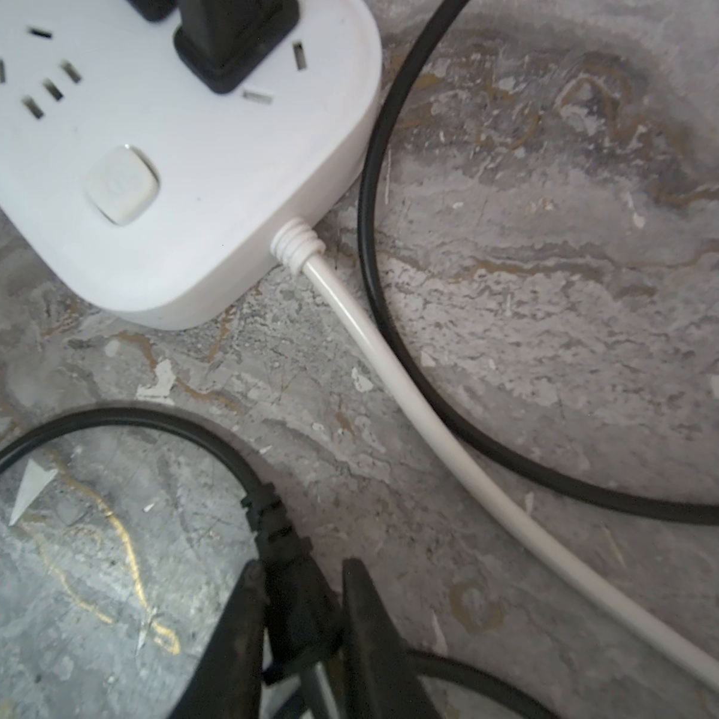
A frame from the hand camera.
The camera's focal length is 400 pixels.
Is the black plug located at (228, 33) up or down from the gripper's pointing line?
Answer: up
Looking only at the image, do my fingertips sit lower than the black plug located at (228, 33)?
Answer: yes
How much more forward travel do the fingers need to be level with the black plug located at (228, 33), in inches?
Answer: 1.8 inches
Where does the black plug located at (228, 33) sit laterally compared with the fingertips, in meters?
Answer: 0.018 meters left
